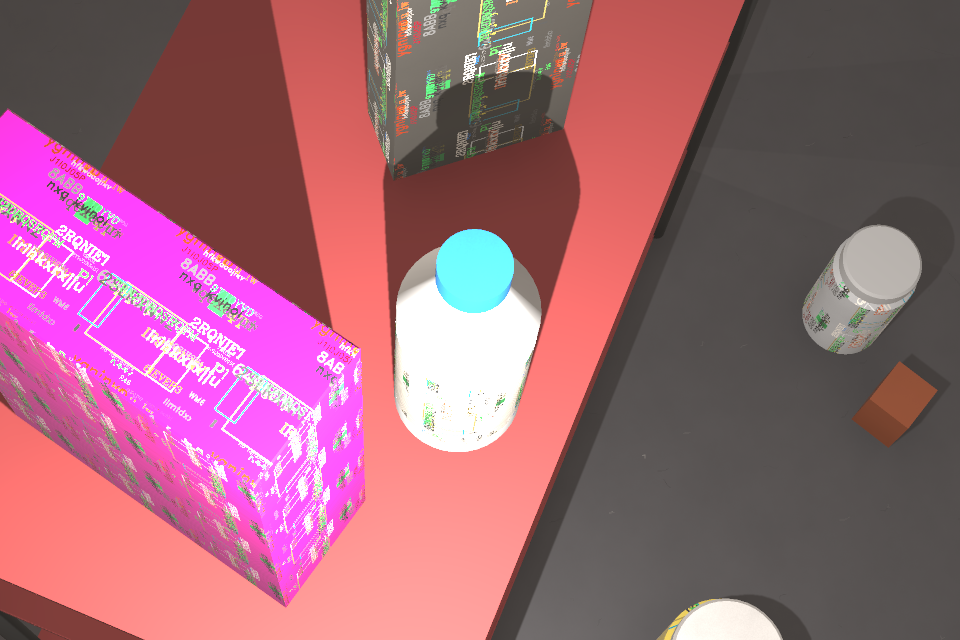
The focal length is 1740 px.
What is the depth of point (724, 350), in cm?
133.6
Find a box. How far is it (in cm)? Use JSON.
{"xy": [173, 368], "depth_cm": 58.7}
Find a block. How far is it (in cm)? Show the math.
Location: (894, 404)
Edge pixels: (875, 389), (914, 420)
Span in the image = √((914 - 875)² + (420 - 389)²) = 50 px
Real span ≈ 3.6 cm
Distance from the camera = focal length × real span / span in the image = 1740 × 3.6 / 50 = 125.3 cm
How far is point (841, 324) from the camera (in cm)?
128.3
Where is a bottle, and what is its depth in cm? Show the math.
Location: (464, 341)
Edge pixels: (395, 336), (534, 344)
Span in the image = √((534 - 395)² + (344 - 336)²) = 139 px
Real span ≈ 5.7 cm
Distance from the camera = focal length × real span / span in the image = 1740 × 5.7 / 139 = 71.4 cm
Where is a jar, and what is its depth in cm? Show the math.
Location: (862, 289)
Edge pixels: (826, 266), (896, 312)
Span in the image = √((896 - 826)² + (312 - 266)²) = 84 px
Real span ≈ 6.0 cm
Distance from the camera = focal length × real span / span in the image = 1740 × 6.0 / 84 = 124.3 cm
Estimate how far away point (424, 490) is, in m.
0.802
